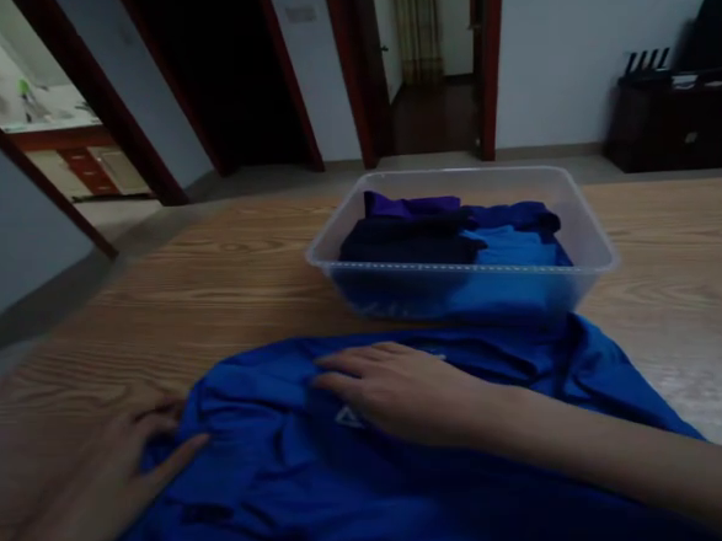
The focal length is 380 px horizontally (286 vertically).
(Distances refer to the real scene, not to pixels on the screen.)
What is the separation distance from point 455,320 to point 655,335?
0.688 ft

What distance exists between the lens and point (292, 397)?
385 mm

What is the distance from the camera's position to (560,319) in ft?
1.29

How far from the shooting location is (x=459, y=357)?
0.41 metres

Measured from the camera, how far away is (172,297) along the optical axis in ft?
1.99

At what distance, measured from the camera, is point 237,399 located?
0.39m

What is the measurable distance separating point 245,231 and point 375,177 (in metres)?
0.32

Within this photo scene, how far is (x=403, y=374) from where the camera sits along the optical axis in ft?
1.01

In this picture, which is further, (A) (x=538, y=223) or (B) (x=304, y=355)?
(A) (x=538, y=223)

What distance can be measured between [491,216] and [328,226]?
232mm

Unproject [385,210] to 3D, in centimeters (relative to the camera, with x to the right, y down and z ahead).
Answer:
(3.4, -11.1, 51.6)

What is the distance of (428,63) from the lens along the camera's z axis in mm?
5662

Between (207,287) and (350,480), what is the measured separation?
0.41 metres

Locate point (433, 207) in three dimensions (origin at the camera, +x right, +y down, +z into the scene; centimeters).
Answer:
(10.8, -12.5, 54.4)

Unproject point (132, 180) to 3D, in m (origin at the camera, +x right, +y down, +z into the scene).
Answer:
(-1.790, -0.938, 2.984)

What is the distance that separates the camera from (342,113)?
95.44 inches

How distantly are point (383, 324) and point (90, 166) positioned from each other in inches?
138.79

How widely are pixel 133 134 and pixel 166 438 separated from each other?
2.80m

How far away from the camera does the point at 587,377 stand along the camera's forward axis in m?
0.36

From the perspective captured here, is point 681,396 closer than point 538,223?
Yes
